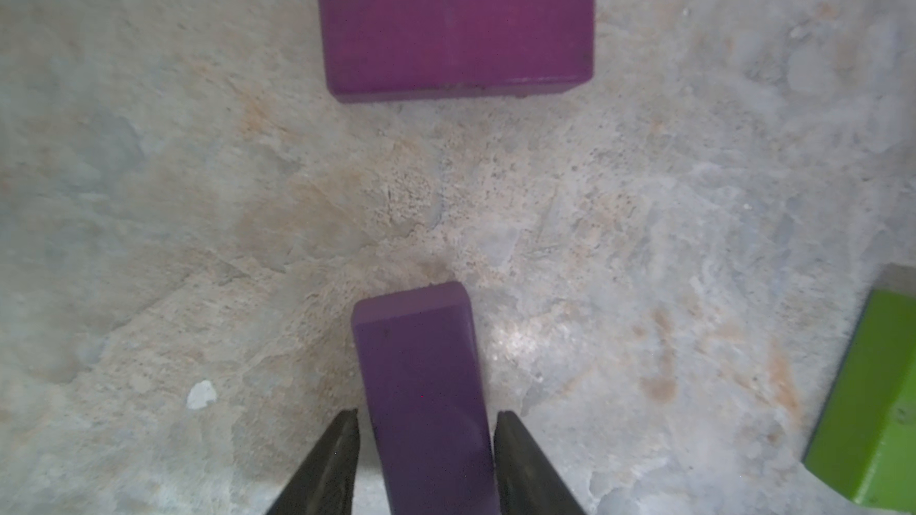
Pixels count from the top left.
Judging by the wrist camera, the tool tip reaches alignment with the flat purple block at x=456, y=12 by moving up.
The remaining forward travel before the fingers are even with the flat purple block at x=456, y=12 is 2 centimeters.
